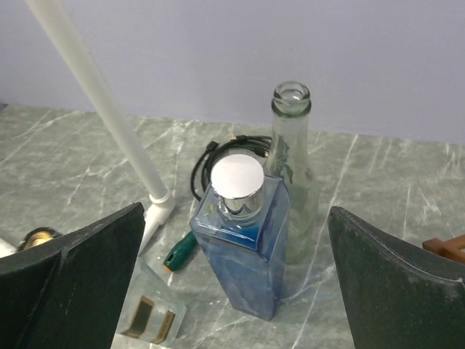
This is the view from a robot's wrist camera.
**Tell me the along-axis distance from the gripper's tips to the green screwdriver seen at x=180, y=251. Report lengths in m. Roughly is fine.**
0.13 meters in the pointing direction.

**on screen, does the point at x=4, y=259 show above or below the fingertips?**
The point at x=4, y=259 appears below the fingertips in the image.

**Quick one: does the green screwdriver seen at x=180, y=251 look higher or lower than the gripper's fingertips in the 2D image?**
In the 2D image, the green screwdriver seen at x=180, y=251 appears lower than the gripper's fingertips.

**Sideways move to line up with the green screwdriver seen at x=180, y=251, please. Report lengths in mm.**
I'd say 94 millimeters left.

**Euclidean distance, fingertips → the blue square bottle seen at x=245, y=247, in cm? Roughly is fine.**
7 centimeters away.

